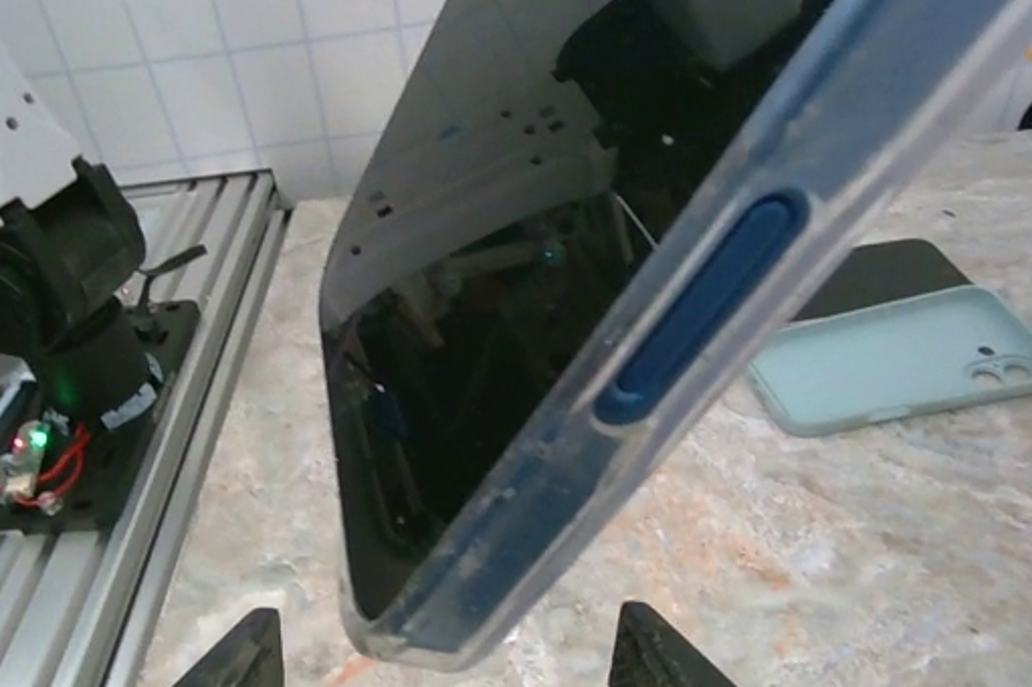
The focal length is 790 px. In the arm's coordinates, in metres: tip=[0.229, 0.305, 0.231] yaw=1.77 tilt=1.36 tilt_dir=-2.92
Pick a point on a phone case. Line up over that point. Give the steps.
Phone case: at (948, 348)
Going straight down, the gripper lands at: (450, 647)
Offset right in the image ≈ 0.255 m
Offset up in the image ≈ 0.292 m
Image right, in the arm's axes = (cos(yaw), sin(yaw)) = (cos(1.77), sin(1.77)) = (-0.198, 0.980)
Image up, in the arm's axes = (-sin(yaw), cos(yaw)) = (-0.980, -0.198)
Move = offset right × image right + offset up × image up = 0.255 × (-0.198, 0.980) + 0.292 × (-0.980, -0.198) = (-0.337, 0.192) m
Goal = tip + move = (0.229, 0.305) + (-0.337, 0.192) = (-0.108, 0.497) m
Distance to move = √((-0.337)² + 0.192²) = 0.388 m
Already lined up (within 0.02 m)? 0.388 ≥ 0.02, so no
